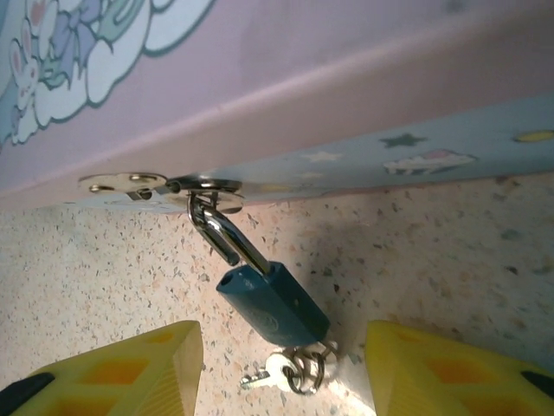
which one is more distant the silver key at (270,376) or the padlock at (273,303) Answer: silver key
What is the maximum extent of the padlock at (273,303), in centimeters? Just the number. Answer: 3
